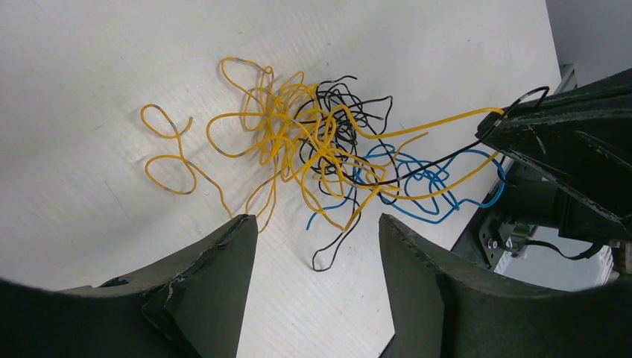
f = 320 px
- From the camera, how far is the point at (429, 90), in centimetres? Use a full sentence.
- Along the camera's viewing axis, the point at (429, 90) is 34.3 centimetres out.
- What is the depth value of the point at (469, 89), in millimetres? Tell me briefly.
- The point at (469, 89) is at a depth of 386 millimetres.
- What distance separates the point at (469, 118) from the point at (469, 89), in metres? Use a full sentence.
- The direct distance between the point at (469, 118) and the point at (469, 89) works out to 0.035 metres.
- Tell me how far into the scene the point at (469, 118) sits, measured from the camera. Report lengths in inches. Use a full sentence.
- The point at (469, 118) appears at a camera distance of 15.3 inches.
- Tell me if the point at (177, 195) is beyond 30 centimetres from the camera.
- No.
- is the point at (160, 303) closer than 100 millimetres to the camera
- Yes.
